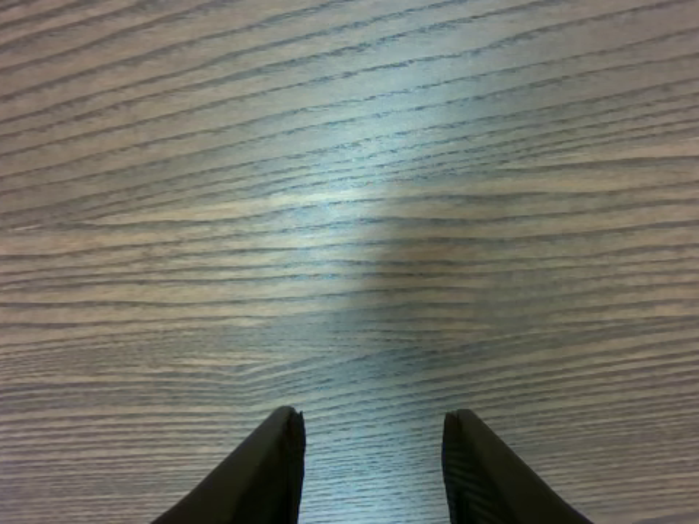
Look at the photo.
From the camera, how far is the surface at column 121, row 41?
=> 7.8 in
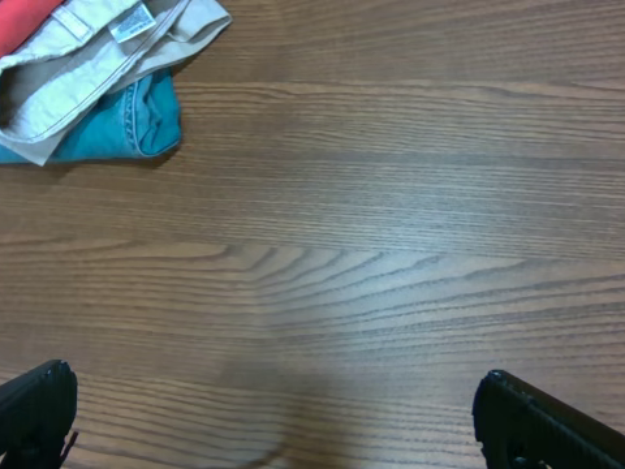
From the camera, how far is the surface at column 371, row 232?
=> 14.7 in
